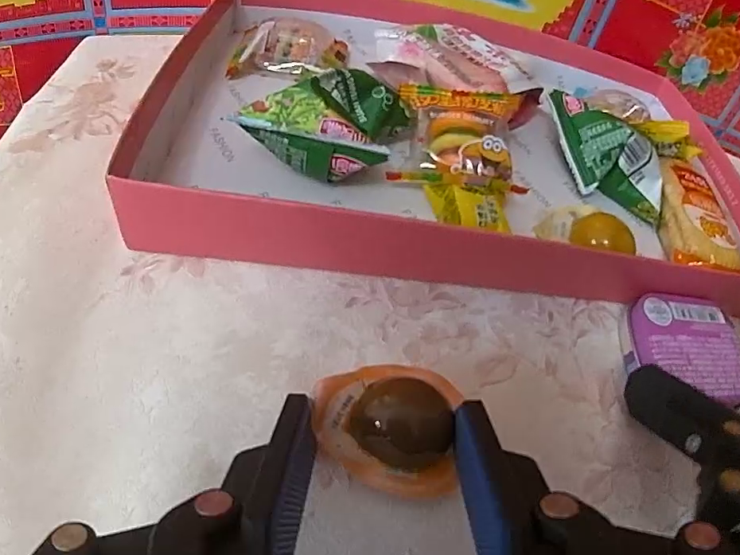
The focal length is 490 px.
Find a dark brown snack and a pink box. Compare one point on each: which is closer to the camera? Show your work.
Dark brown snack: at (402, 419), depth ~ 11.3 cm
Pink box: at (190, 218), depth ~ 13.4 cm
Depths: 11.3 < 13.4
Answer: dark brown snack
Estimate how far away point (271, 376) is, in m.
0.133
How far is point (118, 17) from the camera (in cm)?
22.7
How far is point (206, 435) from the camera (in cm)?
11.9
